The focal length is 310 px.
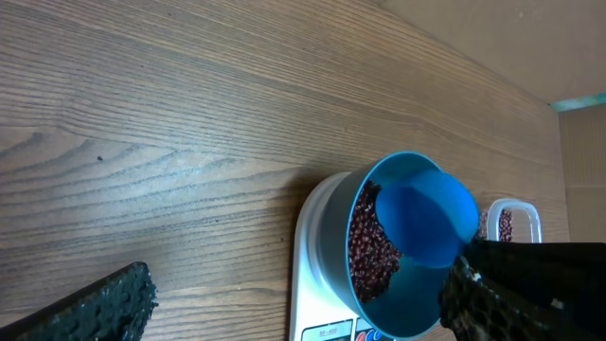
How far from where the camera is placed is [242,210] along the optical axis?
0.30 metres

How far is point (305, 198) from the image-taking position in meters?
0.34

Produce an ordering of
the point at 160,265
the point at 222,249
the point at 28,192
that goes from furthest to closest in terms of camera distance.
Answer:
the point at 222,249
the point at 160,265
the point at 28,192

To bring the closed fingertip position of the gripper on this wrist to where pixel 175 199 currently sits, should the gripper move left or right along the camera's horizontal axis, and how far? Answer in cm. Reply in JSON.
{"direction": "left", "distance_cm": 11.0}

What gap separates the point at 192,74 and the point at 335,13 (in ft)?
0.71

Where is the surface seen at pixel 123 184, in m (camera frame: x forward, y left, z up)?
(0.243, 0.144, -0.010)

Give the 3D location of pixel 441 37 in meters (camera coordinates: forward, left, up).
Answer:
(0.528, -0.238, 0.232)

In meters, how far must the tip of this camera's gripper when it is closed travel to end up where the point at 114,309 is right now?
0.05

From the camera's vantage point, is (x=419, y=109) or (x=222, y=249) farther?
(x=419, y=109)

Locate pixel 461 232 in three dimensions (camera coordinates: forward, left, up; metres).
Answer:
(0.245, -0.126, -0.049)

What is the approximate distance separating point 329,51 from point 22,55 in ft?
0.96

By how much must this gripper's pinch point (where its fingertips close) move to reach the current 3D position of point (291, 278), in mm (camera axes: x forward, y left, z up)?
(226, 13, -78)

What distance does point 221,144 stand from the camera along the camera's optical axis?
0.29 metres

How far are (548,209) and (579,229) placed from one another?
0.15m

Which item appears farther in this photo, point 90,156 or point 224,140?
point 224,140

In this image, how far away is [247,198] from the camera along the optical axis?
302mm

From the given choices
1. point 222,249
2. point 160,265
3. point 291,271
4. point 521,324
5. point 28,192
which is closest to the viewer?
point 521,324

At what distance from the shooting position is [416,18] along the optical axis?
47.8cm

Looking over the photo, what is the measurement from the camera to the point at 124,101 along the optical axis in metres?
0.25

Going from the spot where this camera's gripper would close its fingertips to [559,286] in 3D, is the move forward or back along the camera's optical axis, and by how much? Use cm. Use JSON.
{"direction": "forward", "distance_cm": 8.1}

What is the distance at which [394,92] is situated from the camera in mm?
449

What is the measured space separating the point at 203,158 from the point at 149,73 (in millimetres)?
85

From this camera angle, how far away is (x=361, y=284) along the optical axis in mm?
300

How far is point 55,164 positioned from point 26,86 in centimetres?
5.7

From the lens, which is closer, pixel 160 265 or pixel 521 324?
pixel 521 324

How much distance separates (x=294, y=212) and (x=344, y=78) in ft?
0.61

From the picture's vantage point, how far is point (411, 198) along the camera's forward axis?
0.903 feet
